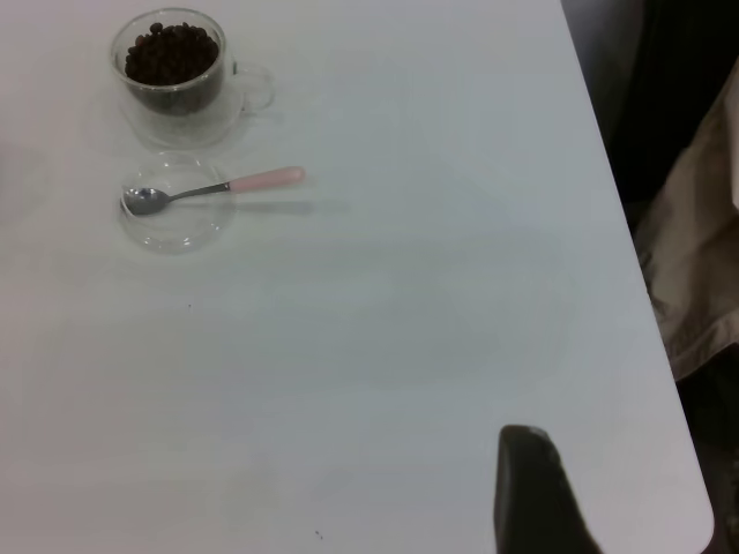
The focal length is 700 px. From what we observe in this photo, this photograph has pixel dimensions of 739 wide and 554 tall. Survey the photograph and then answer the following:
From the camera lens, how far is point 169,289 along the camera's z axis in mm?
520

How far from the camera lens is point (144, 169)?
22.37 inches

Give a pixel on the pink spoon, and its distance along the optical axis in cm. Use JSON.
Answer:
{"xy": [214, 188], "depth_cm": 56.0}

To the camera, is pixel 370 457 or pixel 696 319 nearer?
pixel 370 457

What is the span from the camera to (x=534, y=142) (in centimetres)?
59.3

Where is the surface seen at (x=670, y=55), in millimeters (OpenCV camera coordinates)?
(395, -293, 913)

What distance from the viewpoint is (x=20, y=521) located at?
440mm

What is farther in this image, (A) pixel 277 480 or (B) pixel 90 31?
(B) pixel 90 31

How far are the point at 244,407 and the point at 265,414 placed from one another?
0.015 m

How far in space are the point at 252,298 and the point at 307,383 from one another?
0.079m

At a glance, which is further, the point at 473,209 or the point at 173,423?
the point at 473,209

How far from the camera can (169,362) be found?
1.614 feet

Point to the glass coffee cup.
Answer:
[174, 64]

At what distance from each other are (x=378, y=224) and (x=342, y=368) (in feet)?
0.408

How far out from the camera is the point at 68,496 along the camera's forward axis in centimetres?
44.8

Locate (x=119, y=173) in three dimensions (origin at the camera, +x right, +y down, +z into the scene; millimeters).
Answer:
(-195, -88, 566)

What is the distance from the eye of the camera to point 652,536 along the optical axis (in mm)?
442

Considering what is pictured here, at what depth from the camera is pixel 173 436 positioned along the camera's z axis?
467 mm

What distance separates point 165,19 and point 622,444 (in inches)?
18.40

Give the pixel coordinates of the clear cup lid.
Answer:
[172,219]
